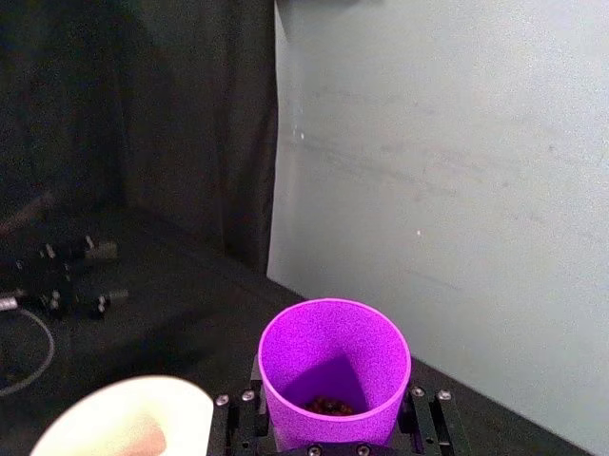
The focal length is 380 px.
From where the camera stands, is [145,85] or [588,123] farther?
[145,85]

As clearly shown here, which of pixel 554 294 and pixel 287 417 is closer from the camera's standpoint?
pixel 287 417

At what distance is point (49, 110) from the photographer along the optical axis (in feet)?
2.297

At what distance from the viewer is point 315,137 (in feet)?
2.817

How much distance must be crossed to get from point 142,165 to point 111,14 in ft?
0.983

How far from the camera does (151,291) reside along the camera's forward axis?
22.87 inches

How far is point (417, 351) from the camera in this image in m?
0.842

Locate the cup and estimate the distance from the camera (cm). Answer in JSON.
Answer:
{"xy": [333, 372], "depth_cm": 16.3}

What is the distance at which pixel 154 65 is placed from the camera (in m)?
0.767

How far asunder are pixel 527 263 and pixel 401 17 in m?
0.488

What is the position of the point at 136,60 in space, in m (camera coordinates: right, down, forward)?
(-0.338, -0.341, 0.751)

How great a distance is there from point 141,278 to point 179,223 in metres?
0.341

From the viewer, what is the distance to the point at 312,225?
0.940 m

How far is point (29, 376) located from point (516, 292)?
2.422ft

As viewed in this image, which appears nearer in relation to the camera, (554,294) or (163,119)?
(554,294)

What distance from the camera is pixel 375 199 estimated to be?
80.2 cm

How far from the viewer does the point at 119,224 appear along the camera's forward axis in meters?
0.778

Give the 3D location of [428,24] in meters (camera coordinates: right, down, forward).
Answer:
(0.214, -0.352, 0.638)
